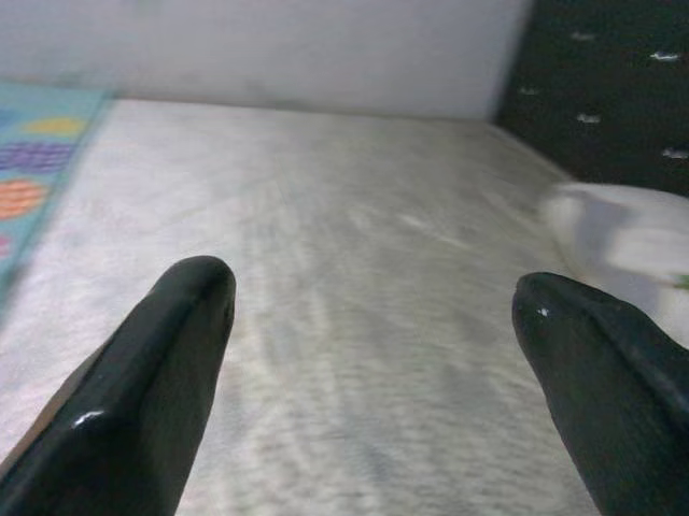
I'm wondering how far the point at x=605, y=323 is from the point at x=405, y=389. Answer in inches.
Answer:
19.7 inches
I want to know how far the point at x=609, y=371 is from the camera. Answer in inches.
Answer:
2.7 inches
depth check: the point at x=405, y=389 beyond the point at x=605, y=323? Answer yes or no.
Answer:
yes
What's the depth to the point at x=548, y=304 (inches)?
Answer:
3.5 inches
Checking: how far is the point at x=488, y=469 from my camera right now (inches)?
Answer:
18.8 inches
What is the depth value of the point at x=235, y=184 (inches)?
Answer:
35.8 inches
